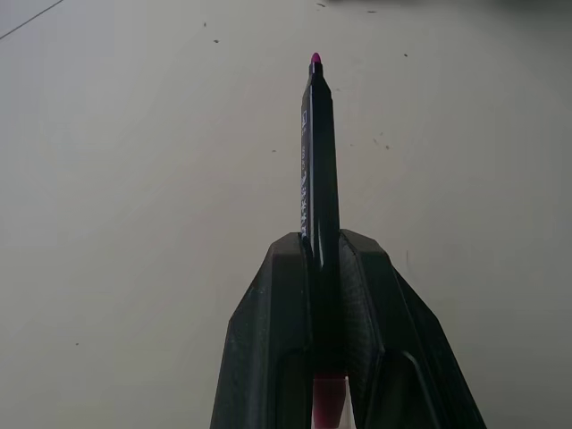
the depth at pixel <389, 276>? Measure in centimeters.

Its depth is about 7.0 cm.

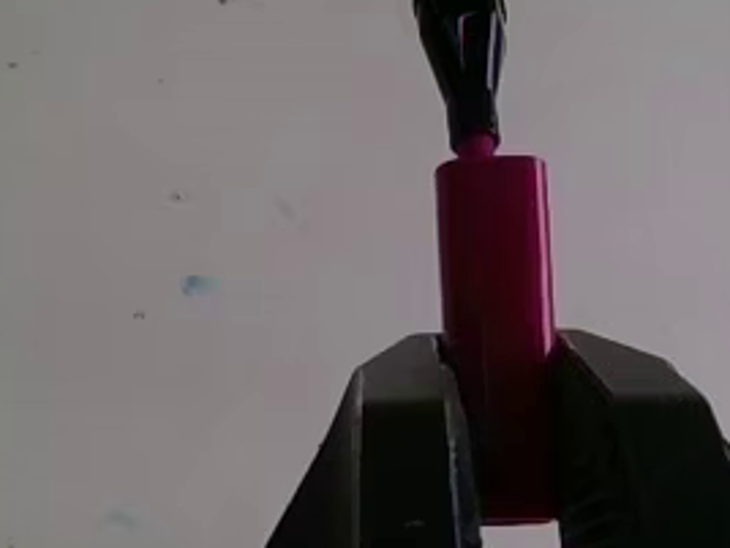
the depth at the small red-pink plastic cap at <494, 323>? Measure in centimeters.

Its depth is about 9.6 cm.

